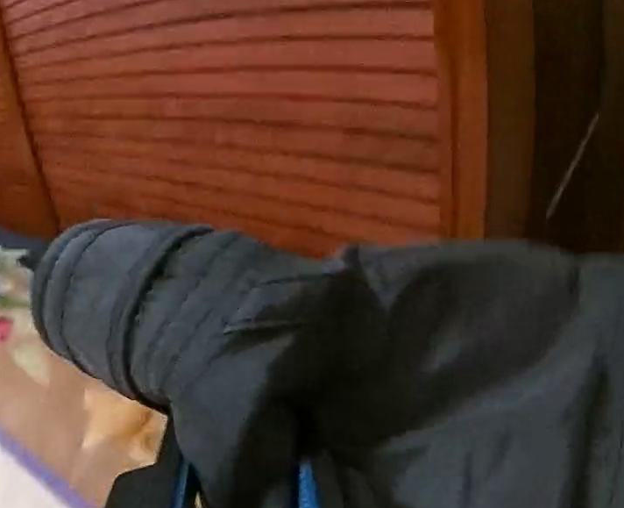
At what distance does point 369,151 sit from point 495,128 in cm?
11.4

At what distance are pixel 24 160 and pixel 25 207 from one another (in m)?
0.13

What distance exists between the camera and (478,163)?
0.34 m

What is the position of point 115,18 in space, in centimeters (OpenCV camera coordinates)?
(-19.9, -25.1, 50.3)

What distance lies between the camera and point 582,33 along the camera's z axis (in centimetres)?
48.2

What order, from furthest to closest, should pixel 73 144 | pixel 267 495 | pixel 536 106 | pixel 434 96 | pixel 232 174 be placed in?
pixel 73 144 > pixel 232 174 > pixel 434 96 > pixel 536 106 > pixel 267 495

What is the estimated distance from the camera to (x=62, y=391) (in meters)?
0.39

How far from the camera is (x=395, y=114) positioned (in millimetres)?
383

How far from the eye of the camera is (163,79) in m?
0.50

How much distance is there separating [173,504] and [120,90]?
55.6 centimetres

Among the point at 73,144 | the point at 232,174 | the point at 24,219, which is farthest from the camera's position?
the point at 24,219

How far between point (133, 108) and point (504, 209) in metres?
0.40

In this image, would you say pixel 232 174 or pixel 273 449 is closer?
pixel 273 449

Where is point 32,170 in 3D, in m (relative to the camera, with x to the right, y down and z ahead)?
(-0.433, -0.137, 0.758)

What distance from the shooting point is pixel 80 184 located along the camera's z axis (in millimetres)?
696

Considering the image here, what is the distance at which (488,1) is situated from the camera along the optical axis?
28.2 cm

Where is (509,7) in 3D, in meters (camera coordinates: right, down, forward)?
(0.120, -0.145, 0.281)

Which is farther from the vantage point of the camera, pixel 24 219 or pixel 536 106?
pixel 24 219

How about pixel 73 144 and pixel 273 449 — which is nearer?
pixel 273 449

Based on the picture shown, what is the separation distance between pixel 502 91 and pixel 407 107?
80mm

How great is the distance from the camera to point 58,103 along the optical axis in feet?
2.09

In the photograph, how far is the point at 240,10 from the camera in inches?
16.38

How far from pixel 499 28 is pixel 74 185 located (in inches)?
24.07
